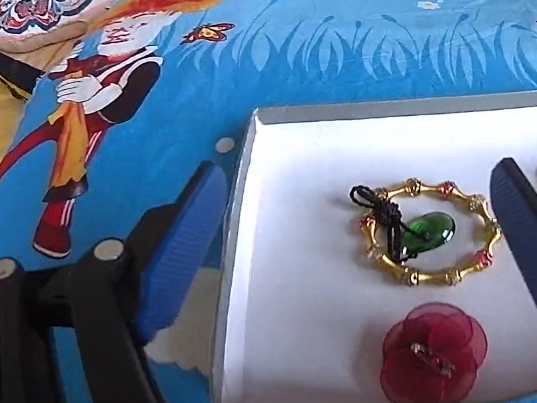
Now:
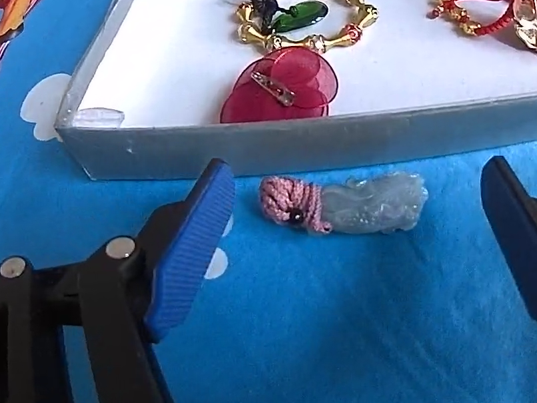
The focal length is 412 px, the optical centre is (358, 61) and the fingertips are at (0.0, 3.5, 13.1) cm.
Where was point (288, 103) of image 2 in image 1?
[450, 376]
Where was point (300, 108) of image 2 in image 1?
[458, 376]
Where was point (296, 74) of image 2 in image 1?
[453, 344]
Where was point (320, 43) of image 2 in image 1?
[456, 276]
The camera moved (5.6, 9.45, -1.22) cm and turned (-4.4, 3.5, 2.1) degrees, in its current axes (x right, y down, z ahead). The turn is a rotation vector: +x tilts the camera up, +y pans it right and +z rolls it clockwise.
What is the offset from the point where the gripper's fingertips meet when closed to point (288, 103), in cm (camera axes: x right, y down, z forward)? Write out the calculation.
In image 1: (450, 376)
Lens distortion: too large to triangulate
Depth by eye: about 14.3 cm
Right of the camera = (x - centre x) * depth / focal length = (288 - 358) * 14.3 / 412 = -2.4 cm
Down from the camera = (y - centre y) * depth / focal length = (103 - 61) * 14.3 / 412 = 1.5 cm
Offset = (right, down, depth) - fingertips = (-2.4, 1.5, 14.3) - (0.0, 3.5, 13.1) = (-2.4, -2.0, 1.2) cm
Would the fingertips close on that exact spot? no
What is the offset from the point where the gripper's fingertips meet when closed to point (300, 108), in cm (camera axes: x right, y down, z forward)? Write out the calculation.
In image 1: (458, 376)
Lens distortion: too large to triangulate
Depth by eye: about 14.4 cm
Right of the camera = (x - centre x) * depth / focal length = (300 - 358) * 14.4 / 412 = -2.0 cm
Down from the camera = (y - centre y) * depth / focal length = (108 - 61) * 14.4 / 412 = 1.6 cm
Offset = (right, down, depth) - fingertips = (-2.0, 1.6, 14.4) - (0.0, 3.5, 13.1) = (-2.0, -1.9, 1.3) cm
Would the fingertips close on that exact spot? no
